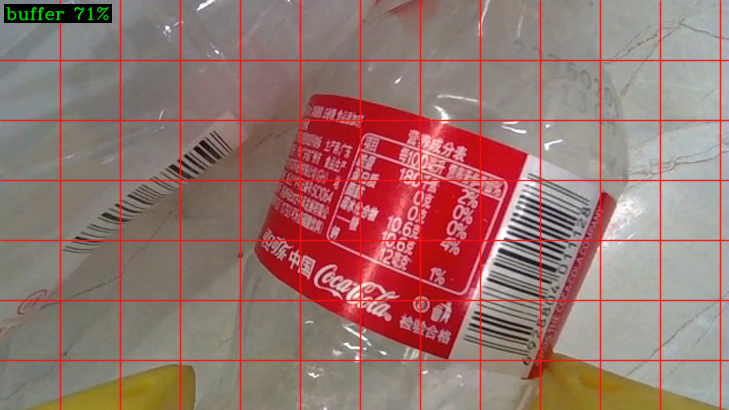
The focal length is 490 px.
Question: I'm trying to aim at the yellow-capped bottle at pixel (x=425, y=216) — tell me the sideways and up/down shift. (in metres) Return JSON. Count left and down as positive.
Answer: {"left_m": -0.009, "down_m": -0.040}

